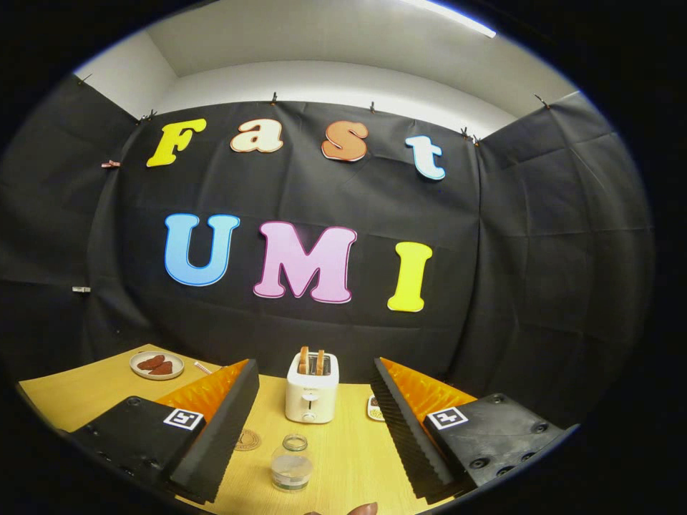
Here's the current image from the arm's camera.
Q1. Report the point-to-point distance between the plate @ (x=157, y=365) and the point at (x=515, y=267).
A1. 133.5 centimeters

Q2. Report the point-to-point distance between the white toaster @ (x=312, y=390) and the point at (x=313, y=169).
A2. 82.7 centimeters

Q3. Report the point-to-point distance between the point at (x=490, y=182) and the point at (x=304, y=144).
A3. 83.6 centimeters

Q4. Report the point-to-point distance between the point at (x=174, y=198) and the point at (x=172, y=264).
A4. 32.4 centimeters

